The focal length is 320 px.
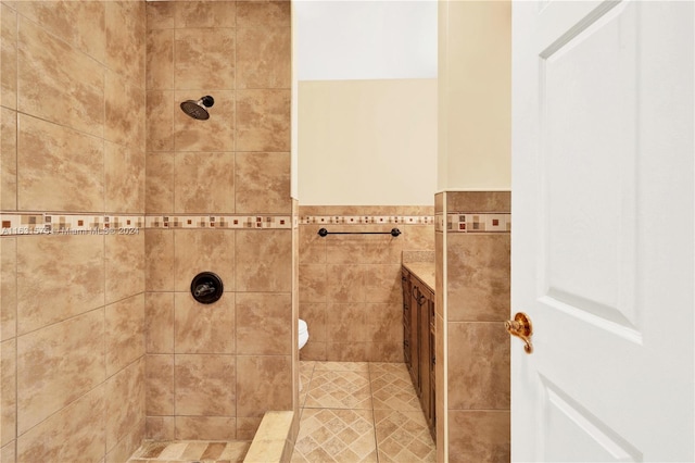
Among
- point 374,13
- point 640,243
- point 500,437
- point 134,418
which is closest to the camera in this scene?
point 640,243

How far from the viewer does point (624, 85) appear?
529 millimetres

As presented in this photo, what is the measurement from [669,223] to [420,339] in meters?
1.83

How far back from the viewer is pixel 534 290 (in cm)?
77

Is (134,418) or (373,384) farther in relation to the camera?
(373,384)

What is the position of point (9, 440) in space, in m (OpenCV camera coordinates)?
(-1.12, 0.69, 1.06)

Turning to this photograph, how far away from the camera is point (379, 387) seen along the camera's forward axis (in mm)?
2463

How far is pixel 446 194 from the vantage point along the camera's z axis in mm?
1397

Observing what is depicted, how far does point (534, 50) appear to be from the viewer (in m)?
0.76

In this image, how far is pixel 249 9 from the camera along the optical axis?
1.71 m

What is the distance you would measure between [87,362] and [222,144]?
3.85 feet

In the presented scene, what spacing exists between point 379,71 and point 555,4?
2345mm

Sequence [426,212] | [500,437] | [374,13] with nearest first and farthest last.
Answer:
[500,437] → [374,13] → [426,212]

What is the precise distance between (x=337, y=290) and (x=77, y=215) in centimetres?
203

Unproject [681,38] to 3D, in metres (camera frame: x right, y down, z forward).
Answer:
(0.46, -0.27, 0.44)

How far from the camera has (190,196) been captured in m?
1.73

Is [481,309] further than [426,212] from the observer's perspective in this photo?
No

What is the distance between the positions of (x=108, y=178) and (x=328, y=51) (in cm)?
184

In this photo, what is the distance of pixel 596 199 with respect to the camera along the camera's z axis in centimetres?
59

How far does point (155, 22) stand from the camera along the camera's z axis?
1724 mm

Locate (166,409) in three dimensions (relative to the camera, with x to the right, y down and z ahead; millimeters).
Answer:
(-991, 973, 1750)

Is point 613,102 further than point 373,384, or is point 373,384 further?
point 373,384

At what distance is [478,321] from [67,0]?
213cm
